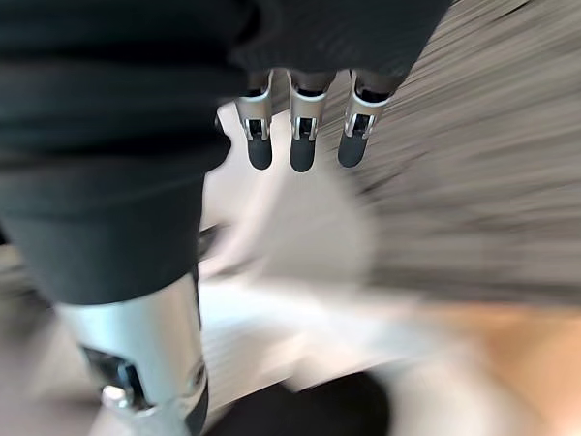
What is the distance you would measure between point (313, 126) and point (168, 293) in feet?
0.421

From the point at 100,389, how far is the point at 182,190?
0.064 metres

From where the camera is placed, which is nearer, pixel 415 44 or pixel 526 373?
pixel 415 44

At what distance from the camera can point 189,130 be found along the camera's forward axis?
61 millimetres

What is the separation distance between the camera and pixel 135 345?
0.075 metres

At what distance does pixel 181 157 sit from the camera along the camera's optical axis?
0.059 meters

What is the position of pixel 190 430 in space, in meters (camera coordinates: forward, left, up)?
(0.096, 0.035, -0.073)

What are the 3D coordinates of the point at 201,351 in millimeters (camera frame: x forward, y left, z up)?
(95, 30, -45)

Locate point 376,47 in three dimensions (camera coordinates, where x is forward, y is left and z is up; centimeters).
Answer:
(6.7, -1.9, 3.7)

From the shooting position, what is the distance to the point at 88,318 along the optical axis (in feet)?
0.231

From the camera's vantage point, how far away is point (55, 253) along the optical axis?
0.197ft

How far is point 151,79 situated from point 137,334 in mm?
62

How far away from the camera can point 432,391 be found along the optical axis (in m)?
0.213

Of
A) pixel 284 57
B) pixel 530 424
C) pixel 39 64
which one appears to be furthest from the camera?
pixel 530 424

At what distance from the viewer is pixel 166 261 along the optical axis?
0.072 metres

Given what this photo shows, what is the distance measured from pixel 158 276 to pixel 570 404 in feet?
1.017

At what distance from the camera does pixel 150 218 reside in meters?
0.064

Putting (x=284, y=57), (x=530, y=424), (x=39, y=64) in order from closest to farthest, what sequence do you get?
(x=39, y=64) → (x=284, y=57) → (x=530, y=424)

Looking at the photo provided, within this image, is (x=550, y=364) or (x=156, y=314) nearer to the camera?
(x=156, y=314)

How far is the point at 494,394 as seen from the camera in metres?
0.217

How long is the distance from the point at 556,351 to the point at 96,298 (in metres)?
0.327

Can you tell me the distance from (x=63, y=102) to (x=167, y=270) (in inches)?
1.65

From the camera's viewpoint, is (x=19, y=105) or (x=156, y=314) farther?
(x=156, y=314)
